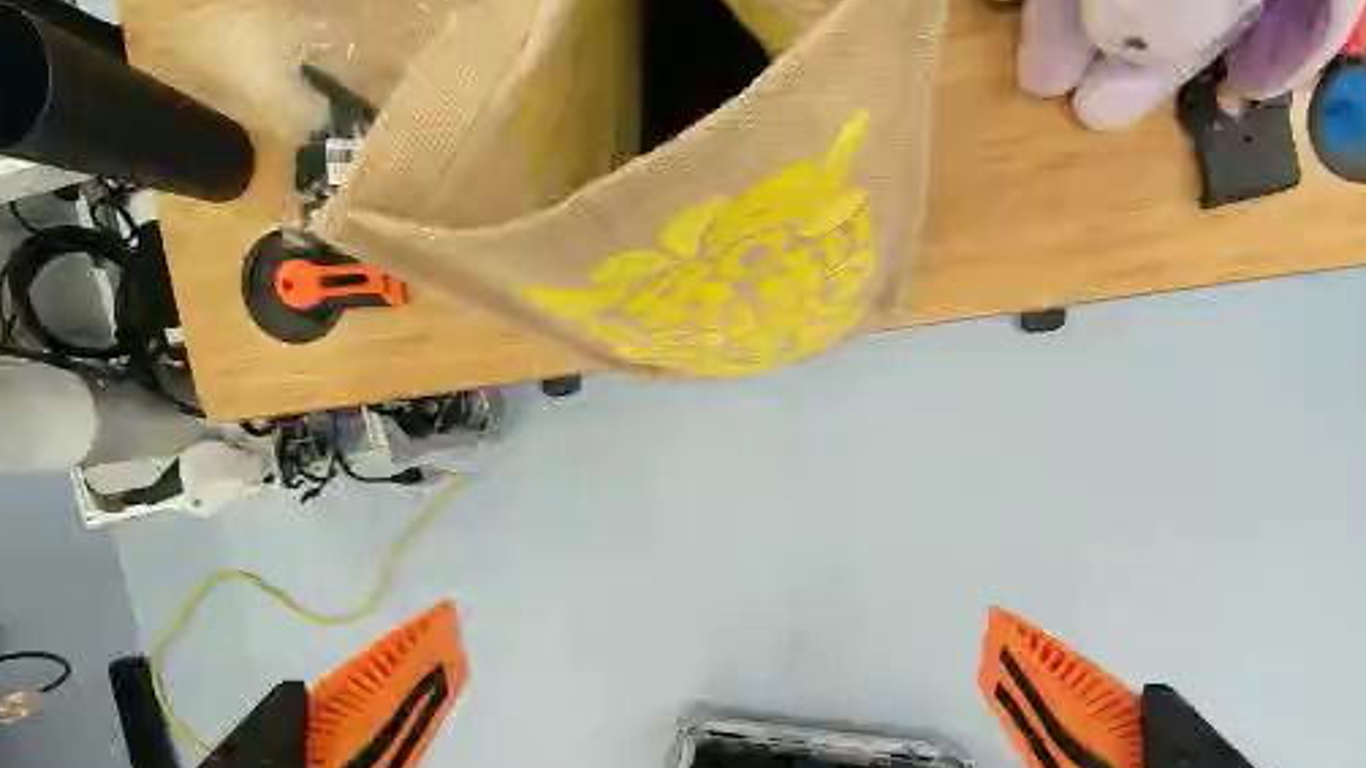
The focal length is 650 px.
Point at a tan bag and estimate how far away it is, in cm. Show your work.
Location: (729, 251)
Edges: (473, 4), (925, 197)
Size in the image = √((925 − 473)² + (197 − 4)²) = 491 px
Real size ≈ 20.5 cm
Depth = focal length × real size / size in the image = 650 × 20.5 / 491 = 27.1 cm
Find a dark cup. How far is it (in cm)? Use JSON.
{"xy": [28, 90], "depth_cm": 41.2}
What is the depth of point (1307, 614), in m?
1.17
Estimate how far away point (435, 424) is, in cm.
108.7
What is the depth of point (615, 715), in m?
1.34
